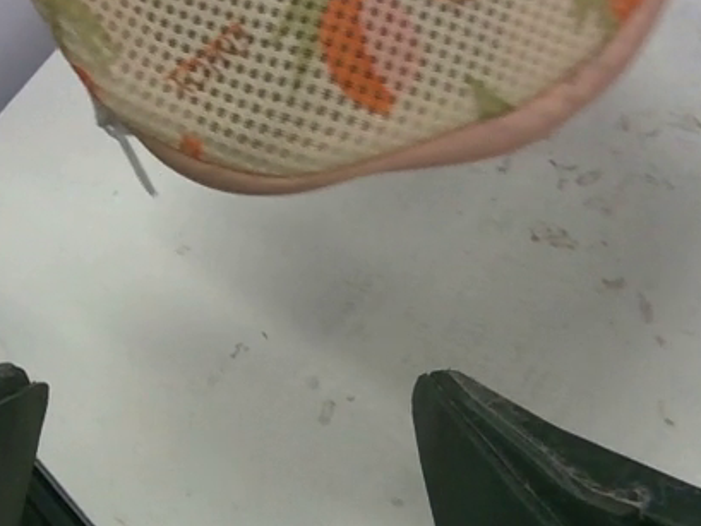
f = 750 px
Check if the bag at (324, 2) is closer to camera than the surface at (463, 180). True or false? true
